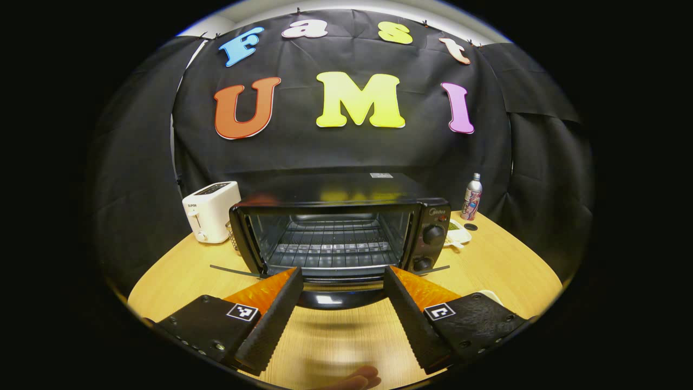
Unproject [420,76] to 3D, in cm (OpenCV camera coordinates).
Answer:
(31.7, -58.3, 49.7)

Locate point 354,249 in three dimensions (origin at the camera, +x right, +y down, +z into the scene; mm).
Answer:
(21, 121, 346)

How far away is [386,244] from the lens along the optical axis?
1.134ft

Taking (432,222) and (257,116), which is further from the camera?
(257,116)

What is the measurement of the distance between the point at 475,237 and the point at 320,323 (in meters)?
0.48

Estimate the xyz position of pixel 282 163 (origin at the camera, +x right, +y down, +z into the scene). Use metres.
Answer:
(-0.229, -0.144, 0.599)

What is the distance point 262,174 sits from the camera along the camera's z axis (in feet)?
1.97

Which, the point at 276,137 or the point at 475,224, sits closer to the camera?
the point at 475,224

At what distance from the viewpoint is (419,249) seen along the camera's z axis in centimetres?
24.2

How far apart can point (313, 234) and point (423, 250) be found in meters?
0.25

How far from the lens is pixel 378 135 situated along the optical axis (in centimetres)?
58.9

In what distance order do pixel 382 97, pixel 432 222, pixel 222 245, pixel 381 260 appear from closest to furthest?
pixel 432 222 → pixel 381 260 → pixel 222 245 → pixel 382 97

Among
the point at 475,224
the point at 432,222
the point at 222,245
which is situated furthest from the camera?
the point at 475,224

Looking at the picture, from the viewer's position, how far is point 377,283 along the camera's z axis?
0.28m

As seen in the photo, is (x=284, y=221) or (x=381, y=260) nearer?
(x=381, y=260)

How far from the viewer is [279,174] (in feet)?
1.99

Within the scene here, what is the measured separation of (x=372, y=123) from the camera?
22.88 inches

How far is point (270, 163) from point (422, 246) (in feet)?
1.90

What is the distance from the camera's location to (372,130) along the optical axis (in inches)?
23.01

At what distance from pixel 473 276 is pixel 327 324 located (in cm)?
31.4

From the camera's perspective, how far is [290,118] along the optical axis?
554 mm

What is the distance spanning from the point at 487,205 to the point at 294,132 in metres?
1.03

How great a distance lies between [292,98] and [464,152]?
764 mm
